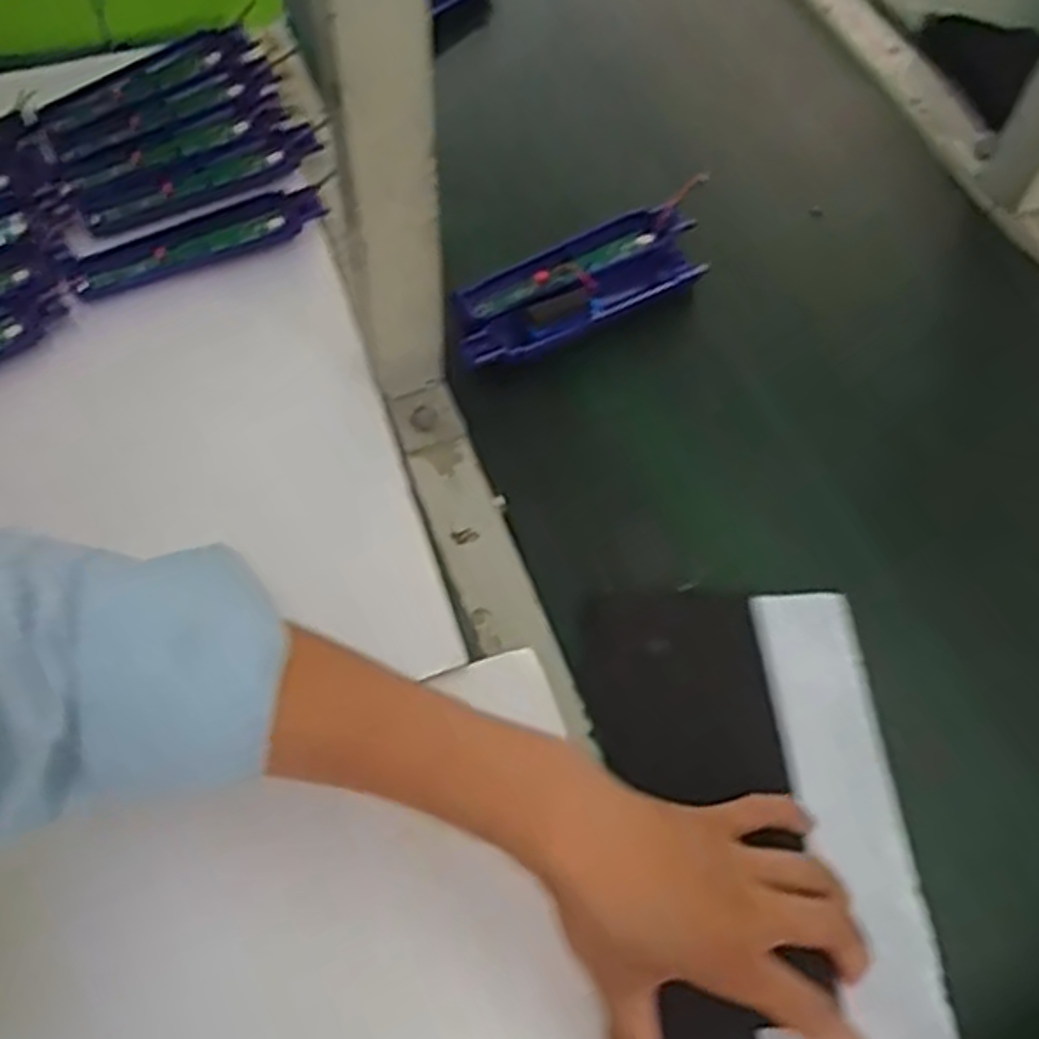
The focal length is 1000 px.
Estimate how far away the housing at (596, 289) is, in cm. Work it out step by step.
Opposite edges: (458, 339), (695, 225)
Actual size: about 16.8 cm
Size in the image = sqrt((695 - 458)^2 + (339 - 225)^2) = 263 px
Distance from the camera = focal length * actual size / size in the image = 1000 * 16.8 / 263 = 63.9 cm
